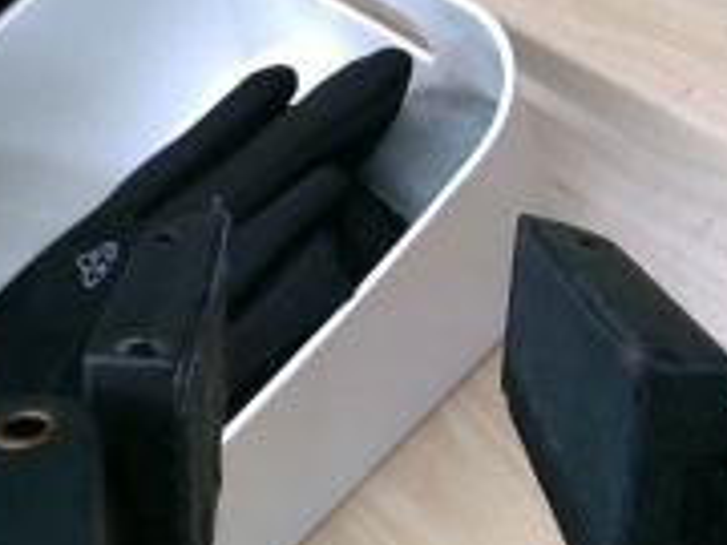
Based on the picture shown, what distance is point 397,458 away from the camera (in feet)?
0.94

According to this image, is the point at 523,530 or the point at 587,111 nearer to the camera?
the point at 523,530

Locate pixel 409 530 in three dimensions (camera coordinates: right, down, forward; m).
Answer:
(0.013, 0.078, 0.273)

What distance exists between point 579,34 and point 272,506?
0.690 ft

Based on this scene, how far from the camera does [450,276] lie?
0.23m

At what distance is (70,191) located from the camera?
14.58 inches

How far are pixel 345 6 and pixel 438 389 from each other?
0.14 meters

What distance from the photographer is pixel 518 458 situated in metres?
0.27

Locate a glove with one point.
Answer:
(236, 199)

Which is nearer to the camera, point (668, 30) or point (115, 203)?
point (115, 203)

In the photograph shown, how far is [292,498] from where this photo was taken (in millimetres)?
246

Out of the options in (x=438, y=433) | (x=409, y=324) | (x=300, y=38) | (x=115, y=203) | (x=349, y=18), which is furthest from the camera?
(x=300, y=38)

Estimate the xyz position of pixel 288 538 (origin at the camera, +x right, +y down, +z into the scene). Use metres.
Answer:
(-0.023, 0.079, 0.265)

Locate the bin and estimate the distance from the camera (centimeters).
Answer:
(34,98), 34.0 centimeters

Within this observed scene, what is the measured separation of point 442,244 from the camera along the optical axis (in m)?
0.21

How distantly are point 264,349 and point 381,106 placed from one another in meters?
0.08

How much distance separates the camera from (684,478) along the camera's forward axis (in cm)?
7.4

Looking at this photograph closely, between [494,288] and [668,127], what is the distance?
9.7 cm

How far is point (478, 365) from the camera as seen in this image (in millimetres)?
290
